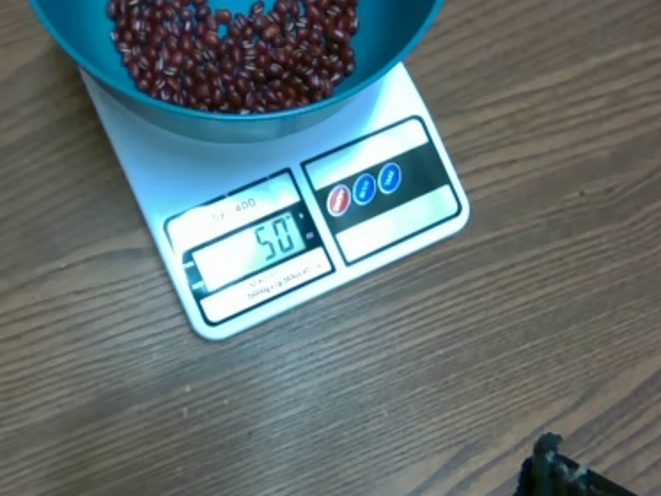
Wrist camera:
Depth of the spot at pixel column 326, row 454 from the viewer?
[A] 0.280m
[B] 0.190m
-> [A] 0.280m
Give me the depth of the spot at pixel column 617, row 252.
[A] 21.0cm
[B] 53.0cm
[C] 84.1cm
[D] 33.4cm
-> [D] 33.4cm
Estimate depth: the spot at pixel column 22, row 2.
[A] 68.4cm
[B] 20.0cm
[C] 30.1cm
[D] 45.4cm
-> [C] 30.1cm
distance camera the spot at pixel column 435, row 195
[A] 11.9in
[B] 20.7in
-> [A] 11.9in
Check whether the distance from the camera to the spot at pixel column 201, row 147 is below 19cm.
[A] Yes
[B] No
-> [B] No
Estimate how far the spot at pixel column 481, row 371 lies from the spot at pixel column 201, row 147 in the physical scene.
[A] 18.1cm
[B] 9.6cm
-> [A] 18.1cm
